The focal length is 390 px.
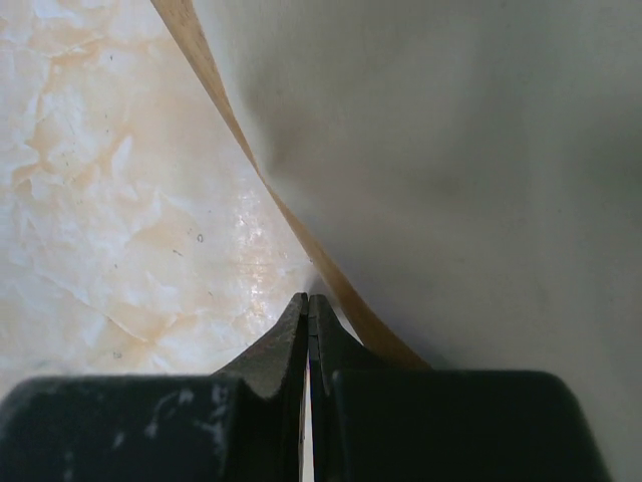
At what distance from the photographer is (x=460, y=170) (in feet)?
0.388

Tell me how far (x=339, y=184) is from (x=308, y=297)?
41mm

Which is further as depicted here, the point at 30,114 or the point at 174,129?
the point at 30,114

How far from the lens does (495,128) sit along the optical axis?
112 millimetres

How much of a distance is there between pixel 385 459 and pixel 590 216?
110mm

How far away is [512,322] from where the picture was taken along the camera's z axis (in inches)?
5.06

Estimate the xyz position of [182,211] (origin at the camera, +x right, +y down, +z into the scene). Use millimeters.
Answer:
(-54, -13, 153)

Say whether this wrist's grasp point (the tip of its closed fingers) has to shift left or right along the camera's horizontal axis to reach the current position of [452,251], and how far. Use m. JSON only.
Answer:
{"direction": "right", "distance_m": 0.046}

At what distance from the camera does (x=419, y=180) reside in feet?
0.403

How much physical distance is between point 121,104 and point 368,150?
96 mm

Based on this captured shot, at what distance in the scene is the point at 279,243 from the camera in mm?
143

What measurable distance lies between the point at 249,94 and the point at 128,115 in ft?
0.172

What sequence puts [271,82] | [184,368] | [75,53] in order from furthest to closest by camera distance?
[184,368], [75,53], [271,82]

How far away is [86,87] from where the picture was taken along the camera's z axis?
15.0 centimetres

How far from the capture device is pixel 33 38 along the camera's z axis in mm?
152

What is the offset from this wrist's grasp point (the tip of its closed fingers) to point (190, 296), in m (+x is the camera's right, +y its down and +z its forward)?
(-0.051, 0.002, 0.015)

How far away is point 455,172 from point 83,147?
14.5cm

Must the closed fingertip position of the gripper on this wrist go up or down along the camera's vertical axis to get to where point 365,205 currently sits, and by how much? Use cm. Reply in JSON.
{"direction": "up", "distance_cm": 3.3}

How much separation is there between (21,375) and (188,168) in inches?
6.94

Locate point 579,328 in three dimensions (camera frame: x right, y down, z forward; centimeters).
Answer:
(8.0, 2.6, 12.1)

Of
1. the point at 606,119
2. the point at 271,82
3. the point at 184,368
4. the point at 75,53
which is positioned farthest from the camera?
the point at 184,368

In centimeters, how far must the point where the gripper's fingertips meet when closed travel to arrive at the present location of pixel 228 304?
3.5

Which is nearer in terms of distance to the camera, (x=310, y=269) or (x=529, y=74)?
(x=529, y=74)

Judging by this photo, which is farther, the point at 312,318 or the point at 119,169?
the point at 119,169

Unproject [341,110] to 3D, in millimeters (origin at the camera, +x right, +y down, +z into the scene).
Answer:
(6, -42, 123)

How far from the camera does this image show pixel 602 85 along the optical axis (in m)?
0.099

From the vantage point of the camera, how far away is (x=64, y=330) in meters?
0.198
